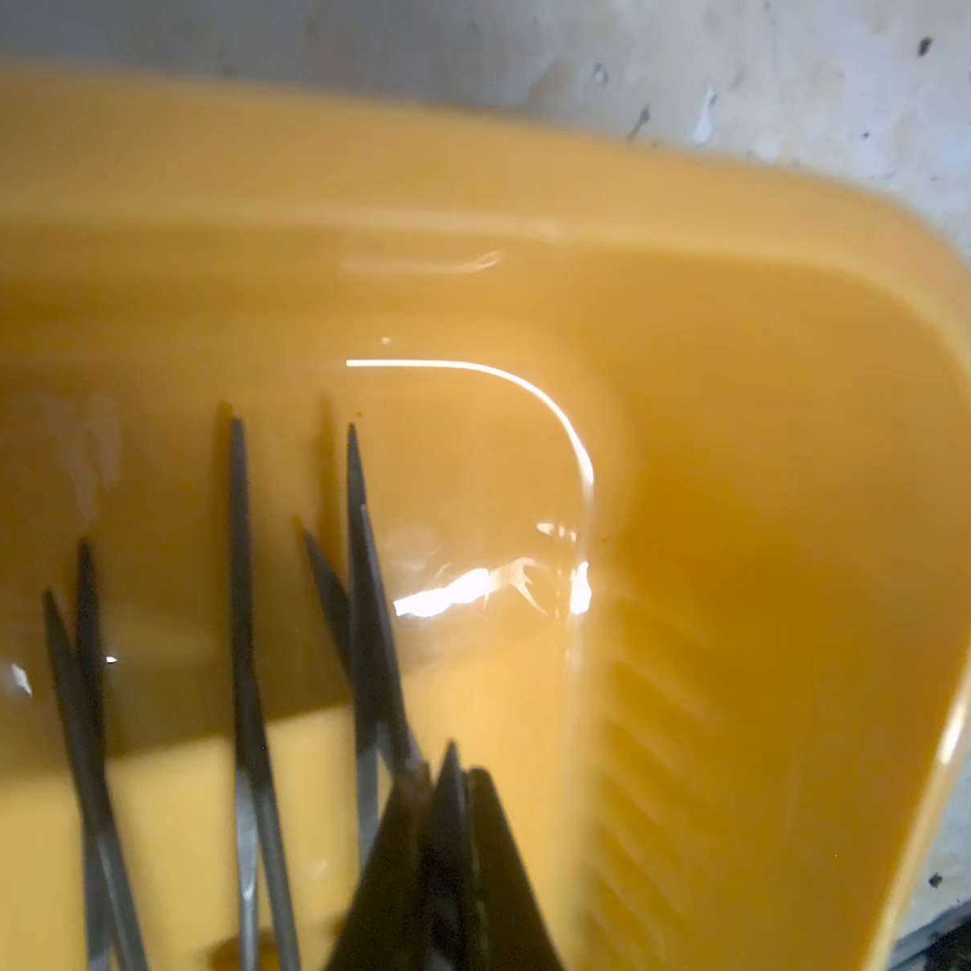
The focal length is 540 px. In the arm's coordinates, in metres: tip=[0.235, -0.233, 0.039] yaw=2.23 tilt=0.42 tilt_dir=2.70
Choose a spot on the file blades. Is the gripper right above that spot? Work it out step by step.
File blades: pixel (243, 590)
Going straight down, the gripper lands at: (414, 702)
Offset right in the image ~ -0.032 m
Offset up in the image ~ 0.031 m
Image right, in the arm's axes = (cos(yaw), sin(yaw)) = (cos(2.23), sin(2.23)) = (-0.612, 0.790)
Image up, in the arm's axes = (-sin(yaw), cos(yaw)) = (-0.790, -0.612)
Move = offset right * image right + offset up * image up = -0.032 * (-0.612, 0.790) + 0.031 * (-0.790, -0.612) = (-0.005, -0.044) m
Goal = tip + move = (0.235, -0.233) + (-0.005, -0.044) = (0.230, -0.277) m
Distance to move = sqrt((-0.005)**2 + (-0.044)**2) = 0.044 m
Lined up (within 0.02 m)? 0.044 >= 0.02, so no
